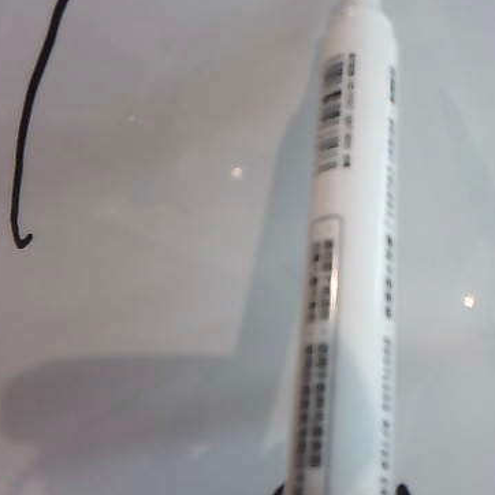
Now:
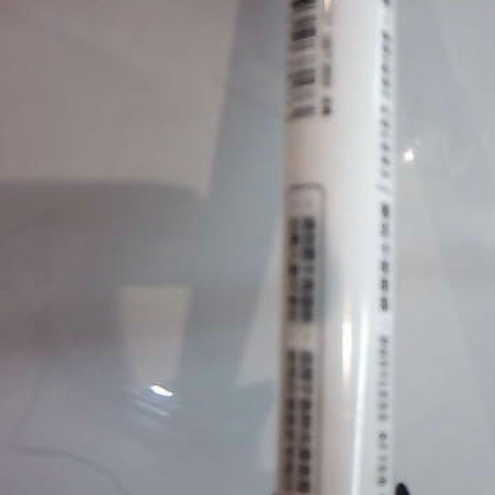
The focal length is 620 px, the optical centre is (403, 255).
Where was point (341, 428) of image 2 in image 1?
moved
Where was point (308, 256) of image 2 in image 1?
moved
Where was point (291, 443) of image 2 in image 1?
on the gripper
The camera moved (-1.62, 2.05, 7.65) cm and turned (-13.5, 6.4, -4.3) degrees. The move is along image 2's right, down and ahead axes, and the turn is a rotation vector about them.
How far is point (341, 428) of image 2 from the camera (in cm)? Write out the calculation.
Same point in image 1: it moved, so can't triangulate
Depth ≈ 7.8 cm
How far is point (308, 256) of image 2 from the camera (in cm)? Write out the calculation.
Same point in image 1: it moved, so can't triangulate
Depth ≈ 7.9 cm
